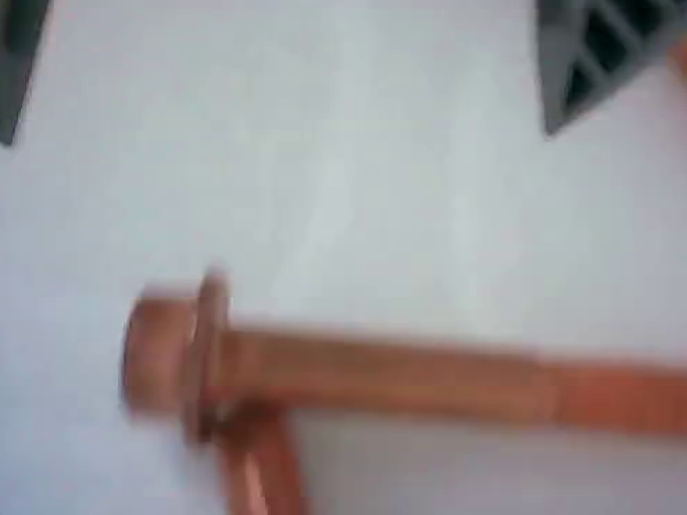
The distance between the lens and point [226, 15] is 14.2 cm.
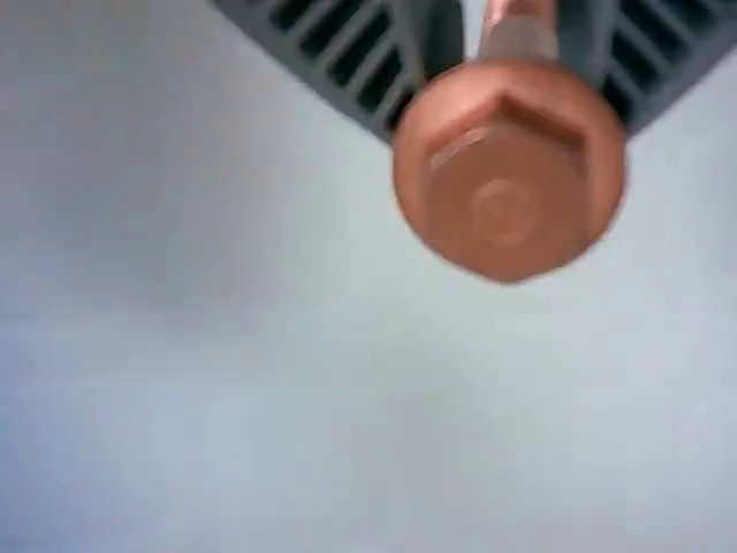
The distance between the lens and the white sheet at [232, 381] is 26.3 cm.
